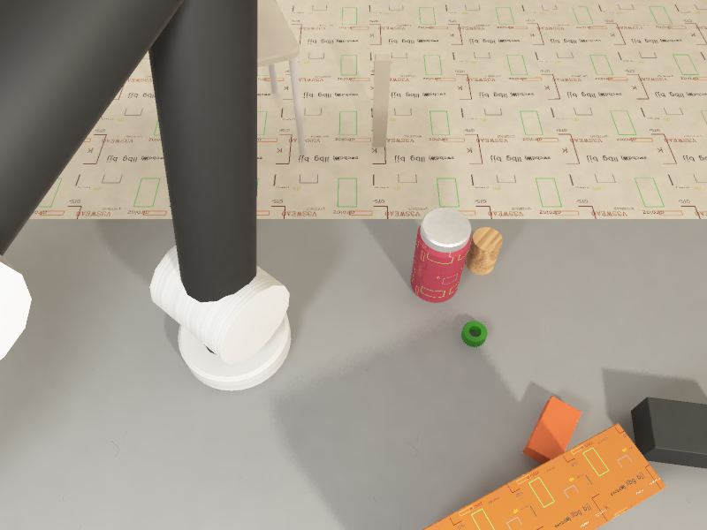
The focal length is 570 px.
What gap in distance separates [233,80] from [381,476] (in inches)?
17.20

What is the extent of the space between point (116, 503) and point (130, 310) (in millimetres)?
238

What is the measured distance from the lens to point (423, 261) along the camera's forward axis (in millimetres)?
675

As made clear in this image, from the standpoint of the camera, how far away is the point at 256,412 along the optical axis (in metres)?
0.662

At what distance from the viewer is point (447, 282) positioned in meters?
0.696

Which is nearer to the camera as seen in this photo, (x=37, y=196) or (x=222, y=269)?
(x=37, y=196)

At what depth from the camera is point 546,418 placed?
63.1cm

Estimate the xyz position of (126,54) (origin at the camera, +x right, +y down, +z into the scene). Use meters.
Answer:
(-0.131, -0.122, 0.330)

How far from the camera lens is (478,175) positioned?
2126 mm

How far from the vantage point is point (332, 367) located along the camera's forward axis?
0.693 metres

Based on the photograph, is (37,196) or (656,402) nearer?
(37,196)

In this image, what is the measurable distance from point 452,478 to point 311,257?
0.335 meters

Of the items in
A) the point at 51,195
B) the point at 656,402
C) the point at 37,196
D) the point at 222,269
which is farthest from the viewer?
the point at 51,195

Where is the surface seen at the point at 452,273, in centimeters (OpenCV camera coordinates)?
(11.9, 1.0, 68.2)

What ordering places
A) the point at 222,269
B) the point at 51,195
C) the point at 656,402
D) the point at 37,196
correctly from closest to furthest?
the point at 37,196, the point at 222,269, the point at 656,402, the point at 51,195

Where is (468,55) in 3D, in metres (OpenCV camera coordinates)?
(0.511, -0.930, 2.525)

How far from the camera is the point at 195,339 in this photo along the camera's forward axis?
2.215 feet

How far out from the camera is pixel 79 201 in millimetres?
2061

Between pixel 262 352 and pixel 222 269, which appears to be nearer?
pixel 222 269

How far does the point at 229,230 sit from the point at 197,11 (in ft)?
0.635

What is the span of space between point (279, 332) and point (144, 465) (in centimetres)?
20.7

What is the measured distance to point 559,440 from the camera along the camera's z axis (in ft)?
2.027

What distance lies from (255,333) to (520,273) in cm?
36.9
